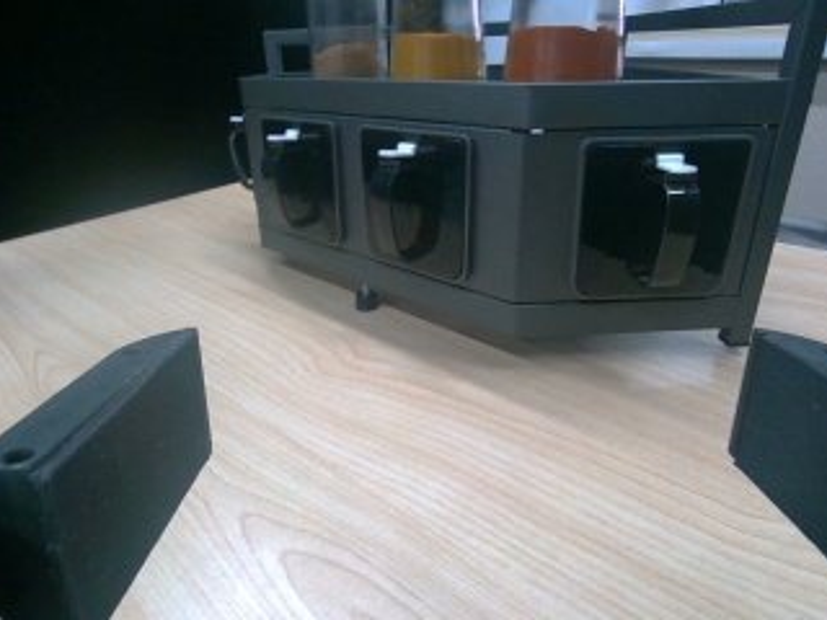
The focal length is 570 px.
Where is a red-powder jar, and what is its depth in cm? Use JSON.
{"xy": [567, 32], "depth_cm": 33.3}
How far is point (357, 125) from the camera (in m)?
0.376
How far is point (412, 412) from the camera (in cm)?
32.0
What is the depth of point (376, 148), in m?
0.369
